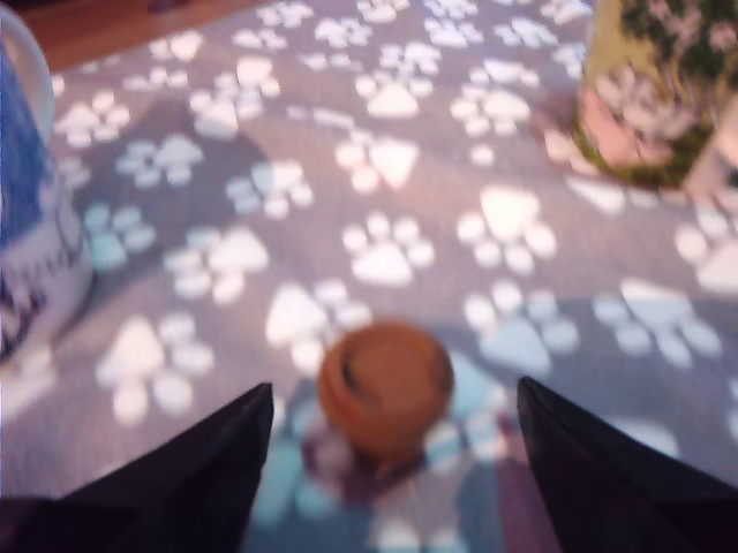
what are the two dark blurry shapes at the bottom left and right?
gripper fingers

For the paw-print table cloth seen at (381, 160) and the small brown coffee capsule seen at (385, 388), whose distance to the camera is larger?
paw-print table cloth

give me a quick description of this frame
A blurry close-up of a small round brown object between two dark gripper fingers, on a patterned cloth with a blue-and-white item at the left and a floral item at the top right.

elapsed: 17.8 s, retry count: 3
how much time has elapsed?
17.8 s

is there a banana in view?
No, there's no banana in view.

